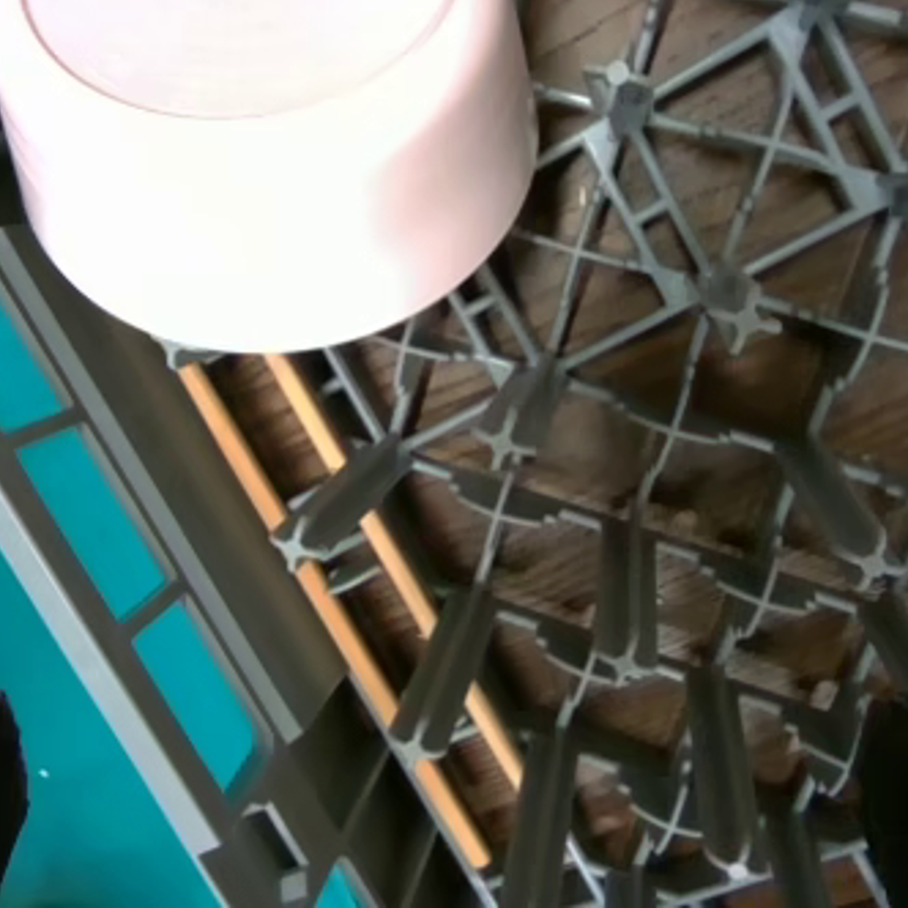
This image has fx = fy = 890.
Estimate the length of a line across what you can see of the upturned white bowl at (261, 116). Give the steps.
Real span ≈ 10.3 cm
Opposite edges: (6, 139), (534, 139)
Span in pixels = 534 - 6 = 528 px
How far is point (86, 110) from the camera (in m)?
0.148
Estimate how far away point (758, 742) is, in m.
0.270
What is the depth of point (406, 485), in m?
0.280
